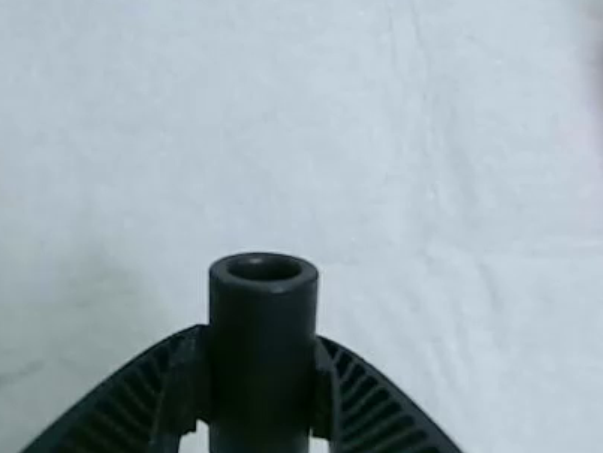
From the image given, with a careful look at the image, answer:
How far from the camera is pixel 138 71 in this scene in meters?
0.22

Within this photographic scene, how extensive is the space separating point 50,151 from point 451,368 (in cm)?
14.1

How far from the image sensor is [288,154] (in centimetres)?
21.4

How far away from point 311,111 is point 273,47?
0.086 feet

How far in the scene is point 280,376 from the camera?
0.12 m

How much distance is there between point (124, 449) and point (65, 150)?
0.458 feet

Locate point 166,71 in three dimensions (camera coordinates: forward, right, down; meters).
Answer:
(0.222, -0.044, -0.051)

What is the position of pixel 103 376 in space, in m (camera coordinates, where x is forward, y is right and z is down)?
(0.194, -0.058, 0.044)

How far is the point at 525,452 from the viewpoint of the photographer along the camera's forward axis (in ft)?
0.62

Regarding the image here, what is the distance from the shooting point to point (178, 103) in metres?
0.22

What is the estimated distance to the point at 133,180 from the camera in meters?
0.21

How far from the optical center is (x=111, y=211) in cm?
20.8

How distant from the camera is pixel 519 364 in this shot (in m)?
0.20

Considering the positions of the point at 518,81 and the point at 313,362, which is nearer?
the point at 313,362

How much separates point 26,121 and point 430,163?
0.13 meters

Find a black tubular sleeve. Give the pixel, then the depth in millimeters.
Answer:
[264, 347], 123 millimeters

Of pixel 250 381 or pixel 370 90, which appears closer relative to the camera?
pixel 250 381
